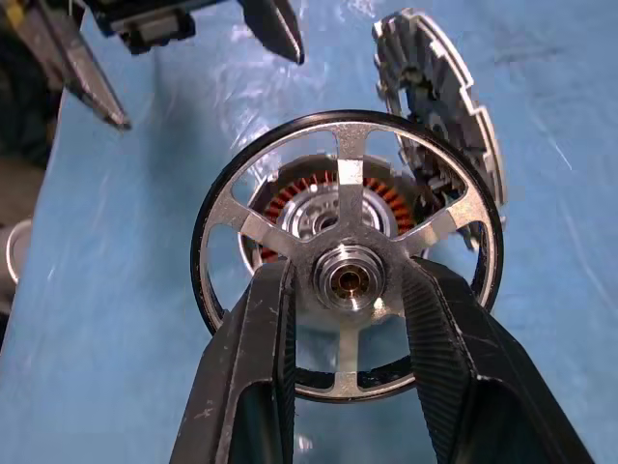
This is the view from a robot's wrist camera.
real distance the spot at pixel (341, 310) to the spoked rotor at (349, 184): 32 millimetres.
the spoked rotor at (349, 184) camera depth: 97 millimetres.
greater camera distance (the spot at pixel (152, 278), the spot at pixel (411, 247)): The spot at pixel (152, 278).
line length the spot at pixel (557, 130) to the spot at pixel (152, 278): 272 millimetres.
